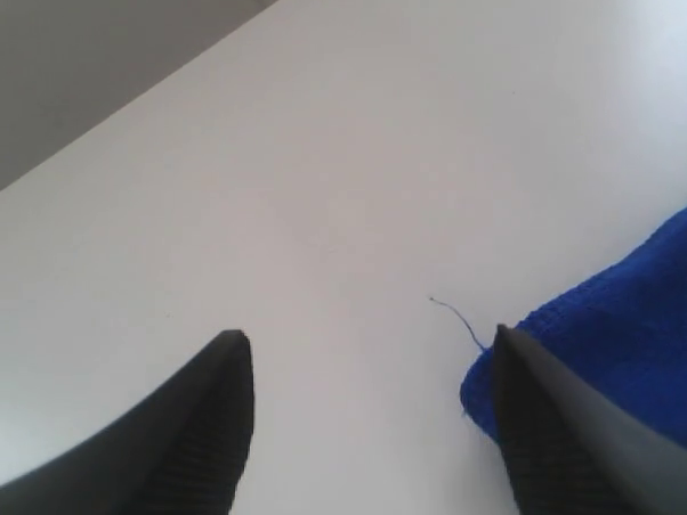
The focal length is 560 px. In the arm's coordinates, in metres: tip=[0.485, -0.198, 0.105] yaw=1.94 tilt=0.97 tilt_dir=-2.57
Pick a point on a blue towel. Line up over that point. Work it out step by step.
Blue towel: at (663, 291)
Going straight down, the gripper lands at: (448, 458)
Gap right in the image ≈ 0.082 m
Gap up in the image ≈ 0.050 m
Image right, in the arm's axes = (cos(yaw), sin(yaw)) = (cos(1.94), sin(1.94)) = (-0.361, 0.933)
Image up, in the arm's axes = (-sin(yaw), cos(yaw)) = (-0.933, -0.361)
Move = gap right * image right + gap up * image up = 0.082 * (-0.361, 0.933) + 0.050 * (-0.933, -0.361) = (-0.076, 0.058) m
New position = tip + move = (0.485, -0.198) + (-0.076, 0.058) = (0.409, -0.140) m
Distance to move = sqrt((-0.076)^2 + 0.058^2) = 0.096 m
Lined up before the move (within 0.02 m)? 0.096 >= 0.02, so no
